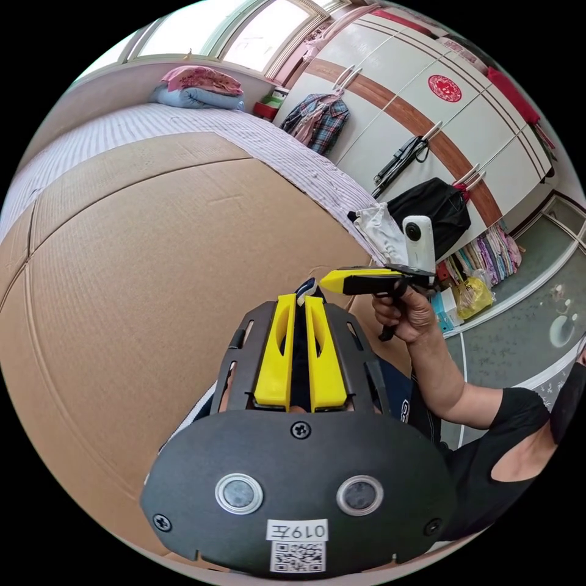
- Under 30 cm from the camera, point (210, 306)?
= yes
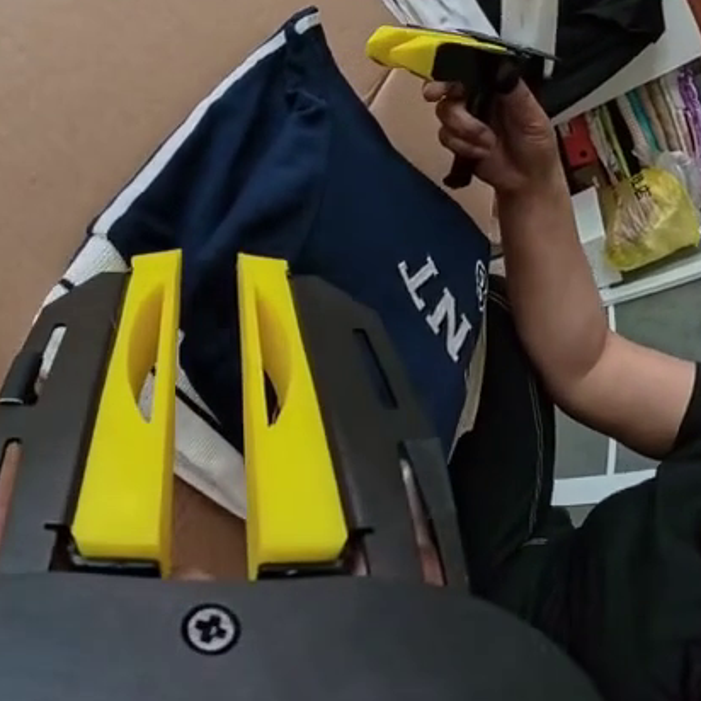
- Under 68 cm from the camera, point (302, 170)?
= yes
